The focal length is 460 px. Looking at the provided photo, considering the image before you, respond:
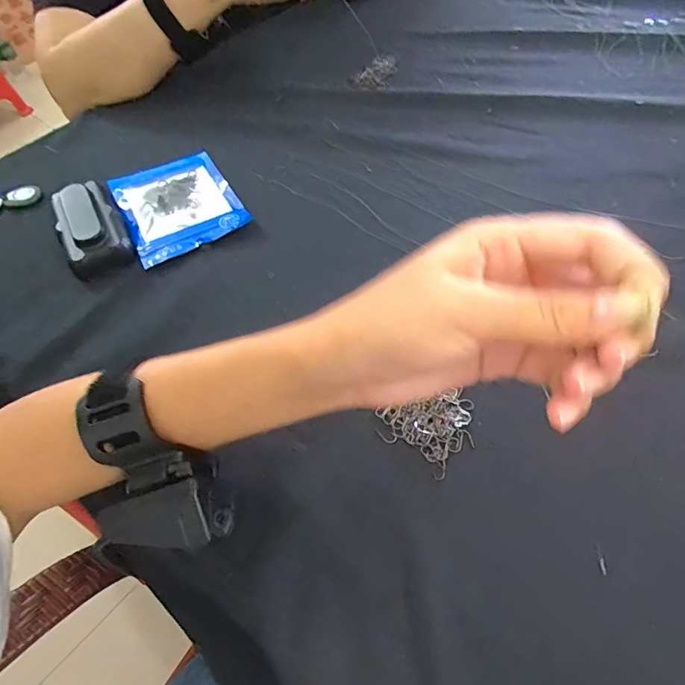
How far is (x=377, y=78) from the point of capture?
539 millimetres

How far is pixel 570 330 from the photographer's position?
14.5 centimetres

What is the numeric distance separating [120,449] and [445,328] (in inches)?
6.44

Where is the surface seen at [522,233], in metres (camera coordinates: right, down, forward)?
(0.064, -0.039, 0.162)

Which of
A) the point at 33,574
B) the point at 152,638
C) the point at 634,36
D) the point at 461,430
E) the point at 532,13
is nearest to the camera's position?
the point at 461,430

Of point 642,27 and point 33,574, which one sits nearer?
point 33,574

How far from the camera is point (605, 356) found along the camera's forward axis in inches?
5.70

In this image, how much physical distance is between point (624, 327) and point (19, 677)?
1186mm

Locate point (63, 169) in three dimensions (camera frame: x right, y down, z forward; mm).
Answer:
(-335, -207, 548)

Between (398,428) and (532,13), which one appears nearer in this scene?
(398,428)

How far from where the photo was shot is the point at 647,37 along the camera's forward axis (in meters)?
0.558

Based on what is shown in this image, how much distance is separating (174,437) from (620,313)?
18.9cm

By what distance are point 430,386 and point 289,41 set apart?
26.71 inches

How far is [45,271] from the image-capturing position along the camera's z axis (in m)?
0.603

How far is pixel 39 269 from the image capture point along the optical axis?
1.963 feet

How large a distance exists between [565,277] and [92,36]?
60.5 centimetres

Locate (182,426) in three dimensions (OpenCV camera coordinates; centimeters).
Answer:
(-7.5, 4.0, 21.5)

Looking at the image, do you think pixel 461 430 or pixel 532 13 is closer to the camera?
pixel 461 430

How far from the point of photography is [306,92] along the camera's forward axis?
2.355 ft

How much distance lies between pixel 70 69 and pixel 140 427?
1.674 feet

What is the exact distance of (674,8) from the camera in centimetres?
61.1

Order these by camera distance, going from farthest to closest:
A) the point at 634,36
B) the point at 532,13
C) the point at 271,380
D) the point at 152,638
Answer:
the point at 152,638
the point at 532,13
the point at 634,36
the point at 271,380

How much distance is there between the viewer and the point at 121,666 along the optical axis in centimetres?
96.0
